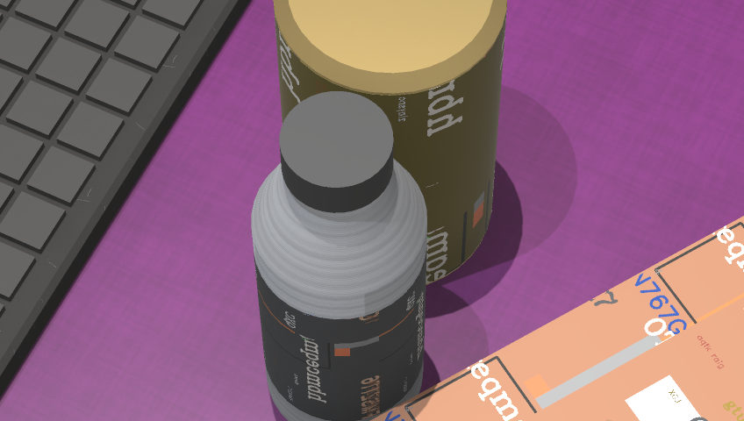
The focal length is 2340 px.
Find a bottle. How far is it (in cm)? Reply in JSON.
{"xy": [340, 265], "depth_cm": 63.3}
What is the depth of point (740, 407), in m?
0.705
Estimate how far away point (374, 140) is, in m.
0.615
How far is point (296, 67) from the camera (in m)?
0.657
